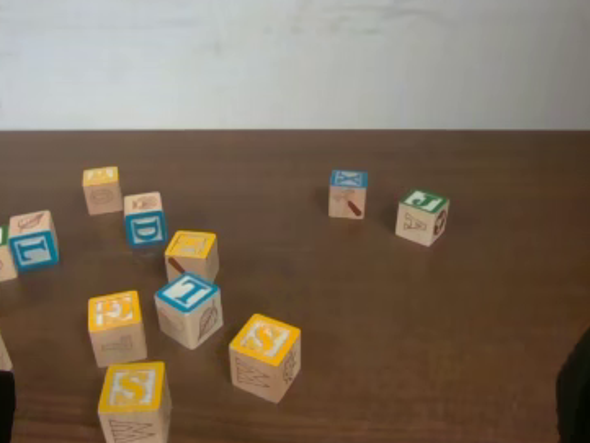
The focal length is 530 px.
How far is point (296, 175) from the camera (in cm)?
54.9
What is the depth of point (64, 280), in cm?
40.6
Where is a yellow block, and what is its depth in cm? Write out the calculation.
Pixel: (265, 340)
Endpoints: (241, 330), (290, 348)
Size in pixels = √((290 - 241)² + (348 - 330)²) = 52 px
Actual size ≈ 3.0 cm
Depth = focal length · actual size / size in pixels = 530 · 3.0 / 52 = 30.6 cm
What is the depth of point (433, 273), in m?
0.40
